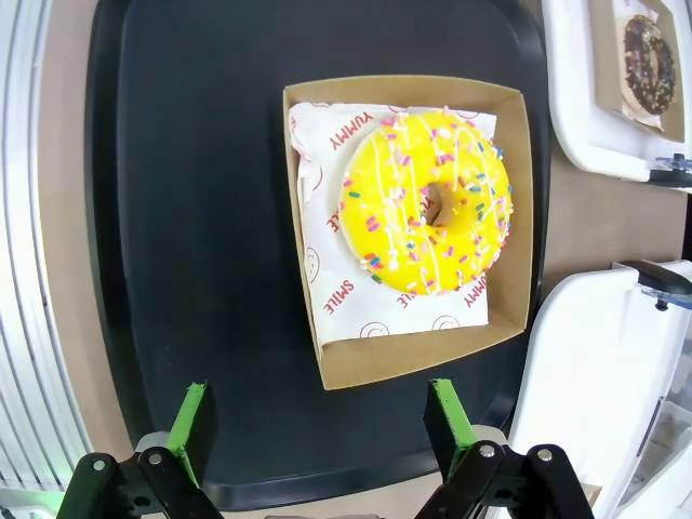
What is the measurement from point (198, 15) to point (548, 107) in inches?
7.62

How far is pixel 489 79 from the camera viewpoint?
0.18 m

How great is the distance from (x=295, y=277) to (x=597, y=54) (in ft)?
0.82

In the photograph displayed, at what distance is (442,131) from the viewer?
0.548ft

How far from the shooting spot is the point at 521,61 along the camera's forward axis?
0.18 m

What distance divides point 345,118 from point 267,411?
6.31 inches

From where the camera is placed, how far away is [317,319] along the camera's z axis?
194 millimetres

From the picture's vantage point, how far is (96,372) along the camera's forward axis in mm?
184

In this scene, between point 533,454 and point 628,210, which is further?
point 628,210

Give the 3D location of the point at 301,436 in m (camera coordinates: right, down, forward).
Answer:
(-0.023, 0.096, 0.217)

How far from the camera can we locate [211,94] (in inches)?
6.73

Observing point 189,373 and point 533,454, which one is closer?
point 533,454

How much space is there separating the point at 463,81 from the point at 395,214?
71 mm

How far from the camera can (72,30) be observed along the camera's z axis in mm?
134

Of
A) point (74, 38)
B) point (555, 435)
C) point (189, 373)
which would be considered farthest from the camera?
point (555, 435)

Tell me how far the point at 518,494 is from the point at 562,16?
24.9 cm

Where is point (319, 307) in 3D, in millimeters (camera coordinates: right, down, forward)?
(-10, 18, 192)

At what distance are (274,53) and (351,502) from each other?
0.897ft

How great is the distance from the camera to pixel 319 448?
22.0 centimetres

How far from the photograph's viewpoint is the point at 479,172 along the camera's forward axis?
17.1 cm

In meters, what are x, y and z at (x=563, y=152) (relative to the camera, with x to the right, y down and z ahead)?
(0.149, -0.079, 0.227)

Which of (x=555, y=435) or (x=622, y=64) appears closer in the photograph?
(x=622, y=64)

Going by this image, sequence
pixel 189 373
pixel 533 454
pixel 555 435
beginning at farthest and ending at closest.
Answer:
1. pixel 555 435
2. pixel 189 373
3. pixel 533 454
